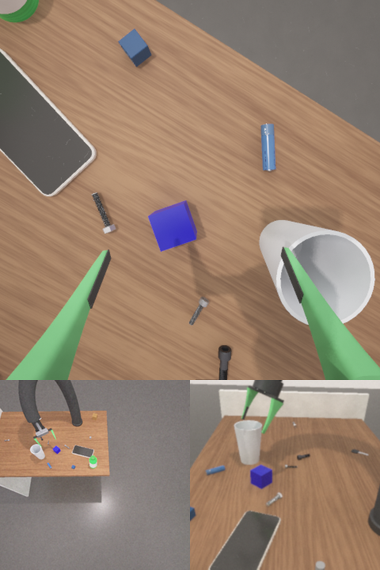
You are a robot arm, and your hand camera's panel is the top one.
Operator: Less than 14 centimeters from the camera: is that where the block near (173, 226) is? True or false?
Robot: false
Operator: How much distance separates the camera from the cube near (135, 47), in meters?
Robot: about 0.267 meters
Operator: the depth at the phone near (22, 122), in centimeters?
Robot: about 29.1 centimeters
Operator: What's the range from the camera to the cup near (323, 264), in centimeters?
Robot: about 24.3 centimeters
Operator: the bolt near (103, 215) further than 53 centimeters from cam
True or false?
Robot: false
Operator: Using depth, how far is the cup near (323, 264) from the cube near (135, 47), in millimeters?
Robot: about 289 millimeters
